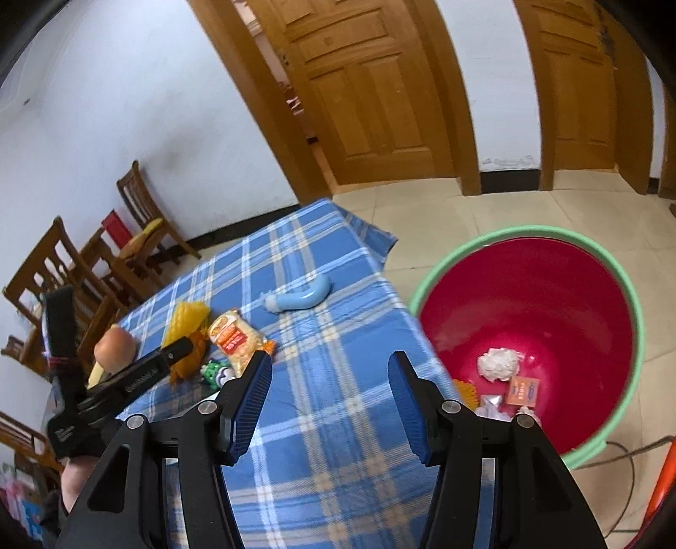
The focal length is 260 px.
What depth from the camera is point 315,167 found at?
4.748 feet

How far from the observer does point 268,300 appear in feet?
0.832

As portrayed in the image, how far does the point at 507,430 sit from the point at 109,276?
248.8 cm

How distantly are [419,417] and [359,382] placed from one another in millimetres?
112

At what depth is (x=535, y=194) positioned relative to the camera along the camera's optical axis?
3.179 feet

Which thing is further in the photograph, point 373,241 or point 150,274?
point 150,274

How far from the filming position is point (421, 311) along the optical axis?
0.780 ft

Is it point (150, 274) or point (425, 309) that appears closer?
point (425, 309)

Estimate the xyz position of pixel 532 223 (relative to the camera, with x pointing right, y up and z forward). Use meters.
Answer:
(0.894, 0.294, 0.882)

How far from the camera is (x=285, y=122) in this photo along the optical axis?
1.148 meters

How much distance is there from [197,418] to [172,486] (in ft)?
0.674

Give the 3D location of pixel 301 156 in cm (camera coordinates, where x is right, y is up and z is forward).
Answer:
(-17.0, 72.7, 129.0)

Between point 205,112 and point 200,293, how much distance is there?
125.8 centimetres

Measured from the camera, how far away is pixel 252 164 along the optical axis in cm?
128.0

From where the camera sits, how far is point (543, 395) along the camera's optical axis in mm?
287

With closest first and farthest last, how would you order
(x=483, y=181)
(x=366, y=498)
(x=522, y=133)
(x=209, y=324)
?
1. (x=366, y=498)
2. (x=209, y=324)
3. (x=522, y=133)
4. (x=483, y=181)

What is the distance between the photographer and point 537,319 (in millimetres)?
290
